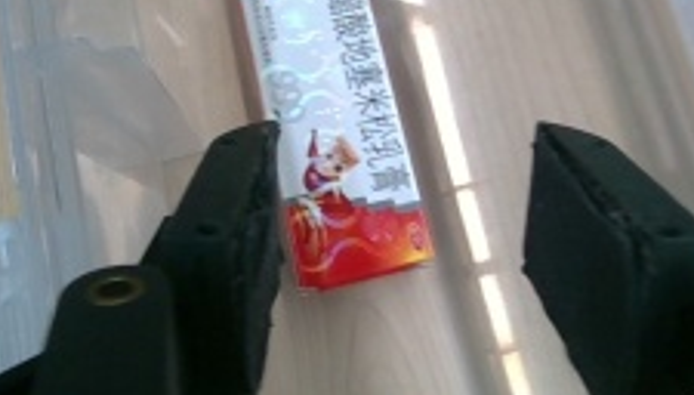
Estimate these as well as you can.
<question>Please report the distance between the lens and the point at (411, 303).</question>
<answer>Looks like 21.7 centimetres.</answer>
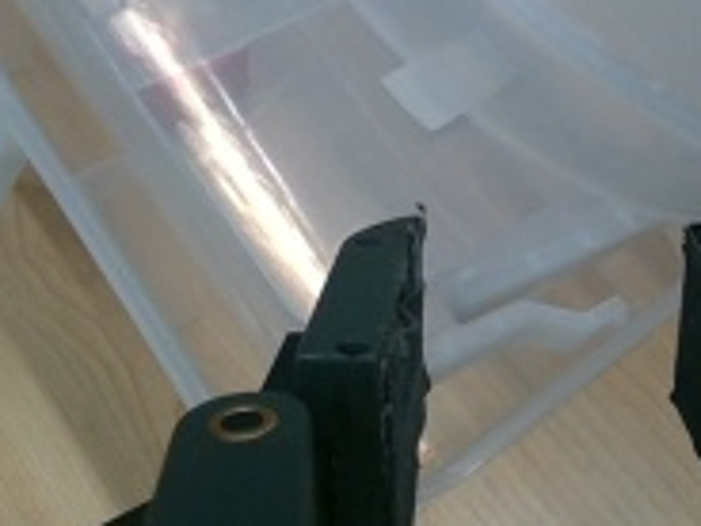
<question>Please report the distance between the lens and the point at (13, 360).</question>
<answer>Looks like 27.3 centimetres.</answer>
